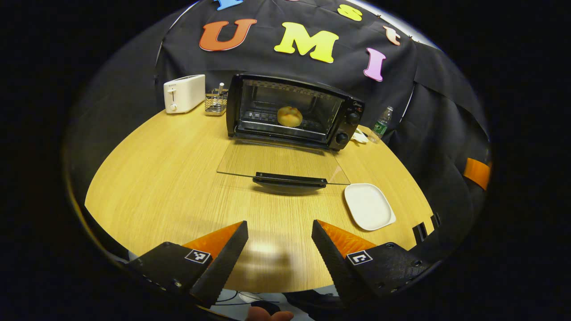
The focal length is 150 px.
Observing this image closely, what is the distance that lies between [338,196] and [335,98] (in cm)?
23.9

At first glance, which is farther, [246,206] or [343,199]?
[343,199]

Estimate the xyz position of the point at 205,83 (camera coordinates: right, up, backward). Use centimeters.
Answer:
(-40.1, 46.0, -52.8)

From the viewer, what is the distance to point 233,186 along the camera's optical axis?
238 mm

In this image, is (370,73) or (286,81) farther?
(370,73)

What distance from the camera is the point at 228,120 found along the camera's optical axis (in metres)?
0.30

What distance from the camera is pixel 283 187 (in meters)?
0.24

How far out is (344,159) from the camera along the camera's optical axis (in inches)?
14.79

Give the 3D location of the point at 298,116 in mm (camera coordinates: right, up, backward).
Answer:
(33, 136, -342)

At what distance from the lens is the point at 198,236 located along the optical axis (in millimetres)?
150

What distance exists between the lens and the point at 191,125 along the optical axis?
35.3cm

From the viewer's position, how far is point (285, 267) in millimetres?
148

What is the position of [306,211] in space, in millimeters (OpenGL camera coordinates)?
(36, -94, -232)

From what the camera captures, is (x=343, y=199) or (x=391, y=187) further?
(x=391, y=187)

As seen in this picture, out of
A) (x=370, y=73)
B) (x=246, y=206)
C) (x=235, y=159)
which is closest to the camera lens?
(x=246, y=206)

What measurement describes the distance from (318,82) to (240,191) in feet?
2.29

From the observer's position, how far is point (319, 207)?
9.54 inches

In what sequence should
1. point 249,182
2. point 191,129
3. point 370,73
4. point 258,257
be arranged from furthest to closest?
1. point 370,73
2. point 191,129
3. point 249,182
4. point 258,257

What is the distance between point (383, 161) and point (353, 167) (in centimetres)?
18.6

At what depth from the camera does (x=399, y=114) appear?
724mm

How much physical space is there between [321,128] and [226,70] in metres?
0.58

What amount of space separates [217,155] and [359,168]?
14.43 inches

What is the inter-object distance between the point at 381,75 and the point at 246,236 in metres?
1.03
